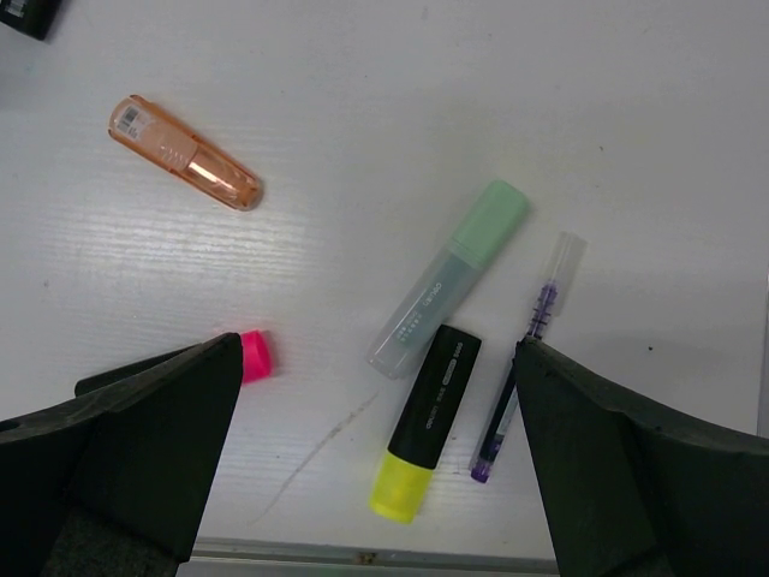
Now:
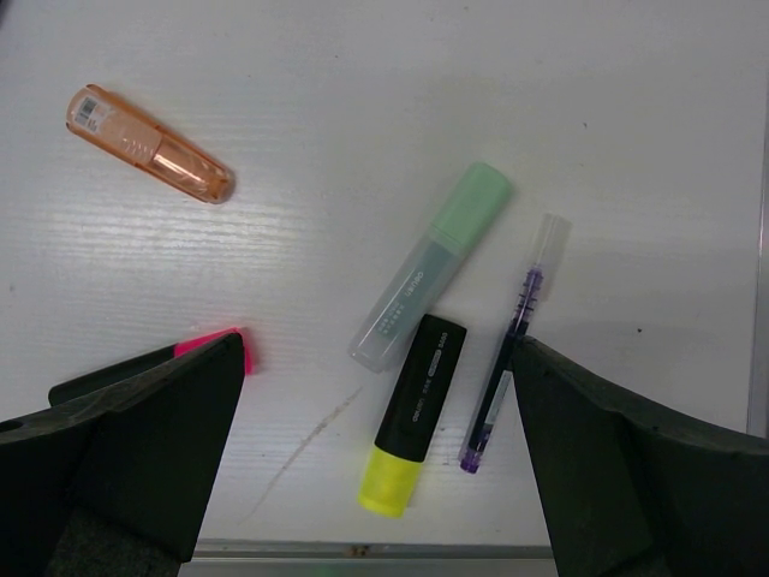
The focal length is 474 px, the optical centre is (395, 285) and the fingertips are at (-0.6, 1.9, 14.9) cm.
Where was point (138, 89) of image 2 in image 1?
[178, 101]
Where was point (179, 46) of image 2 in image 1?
[217, 61]
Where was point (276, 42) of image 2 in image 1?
[308, 61]
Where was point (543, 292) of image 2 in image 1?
[557, 308]
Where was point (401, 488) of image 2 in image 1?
[412, 494]
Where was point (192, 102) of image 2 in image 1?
[227, 114]
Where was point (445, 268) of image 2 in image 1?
[463, 280]
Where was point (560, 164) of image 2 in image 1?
[577, 184]
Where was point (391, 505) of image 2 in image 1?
[401, 511]
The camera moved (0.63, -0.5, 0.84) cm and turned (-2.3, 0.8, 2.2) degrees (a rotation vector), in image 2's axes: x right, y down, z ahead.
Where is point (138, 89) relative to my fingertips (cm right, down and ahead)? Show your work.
In image 1: (178, 101)
Lens distortion: small
With the camera's turn undone = (178, 101) rotated by (2.3, -0.8, -2.2) degrees = (159, 86)
Parallax in x = 159 - 138 = 21 px
Pixels from centre = 159 - 395 = -236 px
Depth = (focal length * move right - pixels from centre * move ahead) / parallax = (474 * 0.63 - (-236) * 0.84) / 21 = (298.62 - (-198.24)) / 21 = 496.86 / 21 = 23.7 cm
Right of the camera ≈ -13.0 cm
Down from the camera ≈ -9.9 cm
From the fingertips = (right, down, depth) - fingertips = (-13.0, -9.9, 23.7) - (-0.6, 1.9, 14.9) = (-12.4, -11.8, 8.8) cm
Between the fingers? no
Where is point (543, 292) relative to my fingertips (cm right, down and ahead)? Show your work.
In image 1: (557, 308)
Lens distortion: small
With the camera's turn undone = (557, 308) rotated by (2.3, -0.8, -2.2) degrees = (550, 283)
Parallax in y = 283 - 292 = -9 px, too small to triangulate
Estimated depth ≈ 24.9 cm
Right of the camera = (x - centre x) * depth / focal length = (543 - 395) * 24.9 / 474 = 7.8 cm
Down from the camera = (y - centre y) * depth / focal length = (292 - 285) * 24.9 / 474 = 0.4 cm
From the fingertips = (right, down, depth) - fingertips = (7.8, 0.4, 24.9) - (-0.6, 1.9, 14.9) = (8.4, -1.5, 10.0) cm
Between the fingers? no
